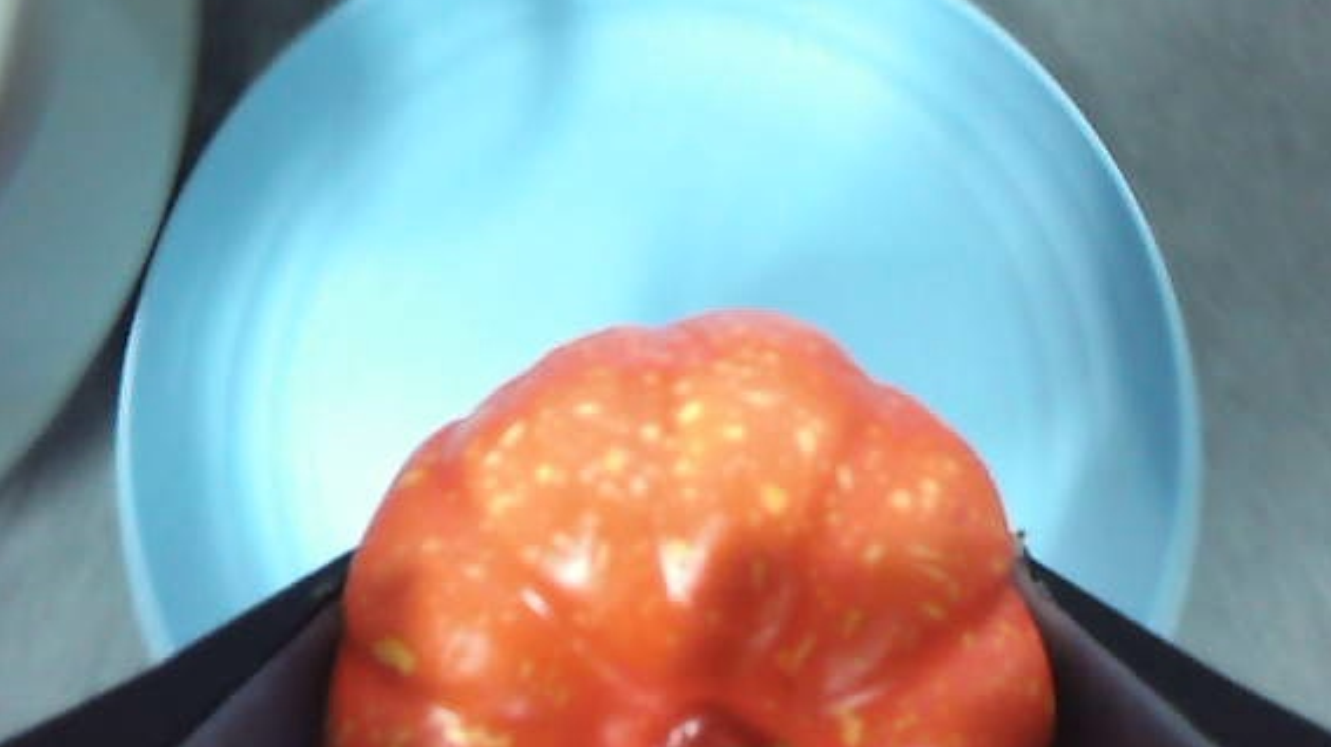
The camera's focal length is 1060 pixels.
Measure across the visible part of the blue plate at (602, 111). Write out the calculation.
Actual size ≈ 19.2 cm
Opposite edges: (149, 280), (1161, 258)
Size in the image = √((1161 - 149)² + (280 - 258)²) = 1012 px
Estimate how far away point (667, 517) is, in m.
0.10
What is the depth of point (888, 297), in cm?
22.4
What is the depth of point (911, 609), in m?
0.10
